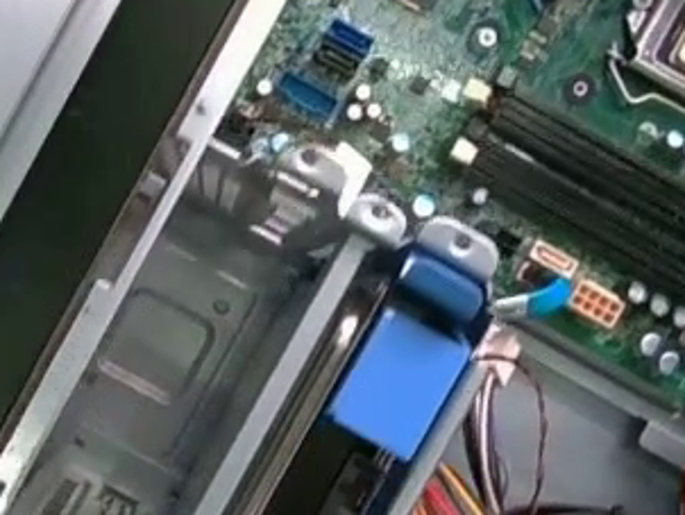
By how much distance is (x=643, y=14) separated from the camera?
0.349 m

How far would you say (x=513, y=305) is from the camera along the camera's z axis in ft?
0.954

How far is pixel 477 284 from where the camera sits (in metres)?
0.194

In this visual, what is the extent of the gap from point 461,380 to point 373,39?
0.163 m

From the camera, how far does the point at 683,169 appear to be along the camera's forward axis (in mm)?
354

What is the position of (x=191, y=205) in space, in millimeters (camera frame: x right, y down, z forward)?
(-57, -20, 337)

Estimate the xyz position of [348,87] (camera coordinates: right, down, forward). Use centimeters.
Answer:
(0.1, -6.1, 33.4)

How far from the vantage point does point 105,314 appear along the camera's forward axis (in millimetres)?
173

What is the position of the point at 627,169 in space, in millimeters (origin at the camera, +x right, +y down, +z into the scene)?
(101, -31, 344)

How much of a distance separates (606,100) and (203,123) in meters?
0.215

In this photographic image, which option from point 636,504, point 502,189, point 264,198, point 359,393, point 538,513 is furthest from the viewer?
point 636,504

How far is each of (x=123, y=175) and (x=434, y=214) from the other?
0.607 ft

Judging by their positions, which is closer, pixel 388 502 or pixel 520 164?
pixel 388 502

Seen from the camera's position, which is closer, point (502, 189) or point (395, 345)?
point (395, 345)

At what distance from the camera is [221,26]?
0.172 meters

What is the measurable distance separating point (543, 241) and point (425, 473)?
6.28 inches

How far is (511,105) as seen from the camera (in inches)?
13.25

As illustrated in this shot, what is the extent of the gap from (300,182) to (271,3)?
37mm

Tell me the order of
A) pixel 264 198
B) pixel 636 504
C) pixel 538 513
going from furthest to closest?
1. pixel 636 504
2. pixel 538 513
3. pixel 264 198

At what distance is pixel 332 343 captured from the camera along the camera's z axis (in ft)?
0.649

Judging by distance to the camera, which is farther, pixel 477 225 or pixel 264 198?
pixel 477 225

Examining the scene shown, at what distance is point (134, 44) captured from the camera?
0.169 meters

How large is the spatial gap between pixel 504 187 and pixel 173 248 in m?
0.123
